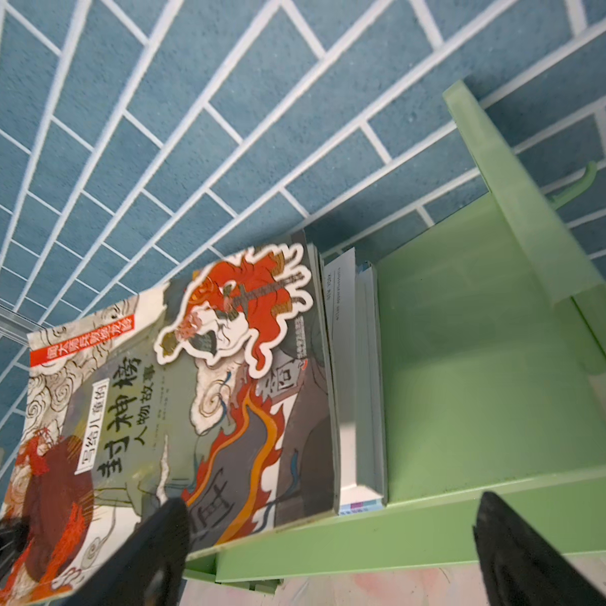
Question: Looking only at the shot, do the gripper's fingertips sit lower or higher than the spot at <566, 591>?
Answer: Higher

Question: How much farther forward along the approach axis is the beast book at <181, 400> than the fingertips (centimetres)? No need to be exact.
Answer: 12 centimetres

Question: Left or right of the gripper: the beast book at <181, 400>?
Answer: Left

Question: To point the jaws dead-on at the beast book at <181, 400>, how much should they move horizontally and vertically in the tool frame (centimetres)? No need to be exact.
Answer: Left: 10 centimetres, down: 6 centimetres

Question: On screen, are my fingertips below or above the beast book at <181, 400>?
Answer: Below

